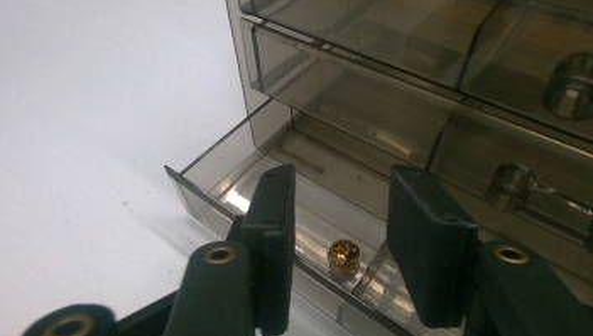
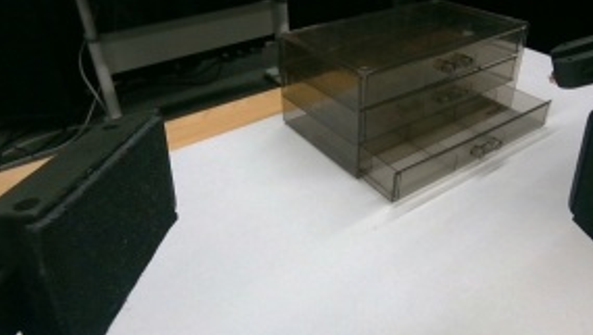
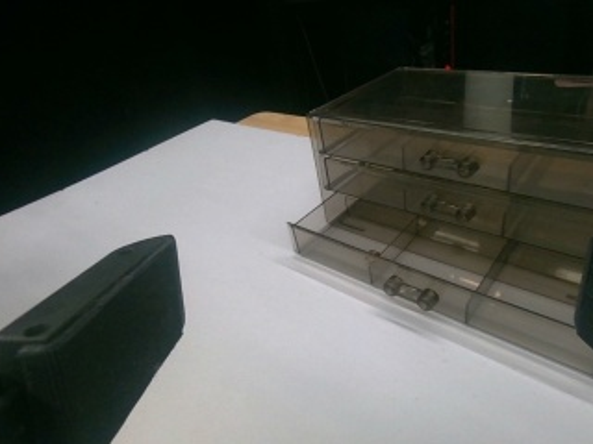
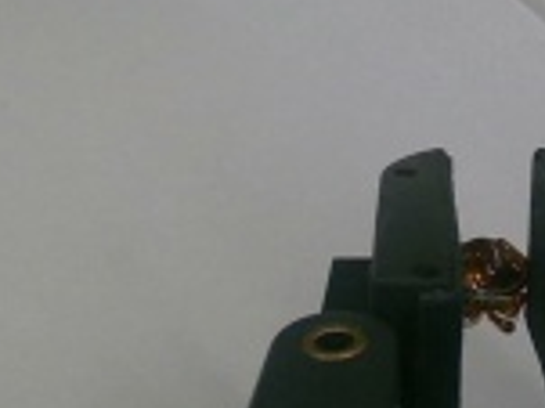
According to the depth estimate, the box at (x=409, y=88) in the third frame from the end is 16 in from the camera.
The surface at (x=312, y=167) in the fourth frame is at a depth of 8 in.
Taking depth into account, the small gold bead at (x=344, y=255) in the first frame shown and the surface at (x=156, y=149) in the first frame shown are 4 in apart.
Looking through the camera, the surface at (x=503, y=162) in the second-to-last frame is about 9 in away.
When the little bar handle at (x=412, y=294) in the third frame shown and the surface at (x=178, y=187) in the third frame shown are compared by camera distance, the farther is the surface at (x=178, y=187) in the third frame shown.
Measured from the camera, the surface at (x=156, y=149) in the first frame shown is 7 in away.
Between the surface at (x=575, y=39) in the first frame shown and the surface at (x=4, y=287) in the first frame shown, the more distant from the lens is the surface at (x=4, y=287) in the first frame shown.
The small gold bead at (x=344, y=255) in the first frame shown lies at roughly 5 in from the camera.
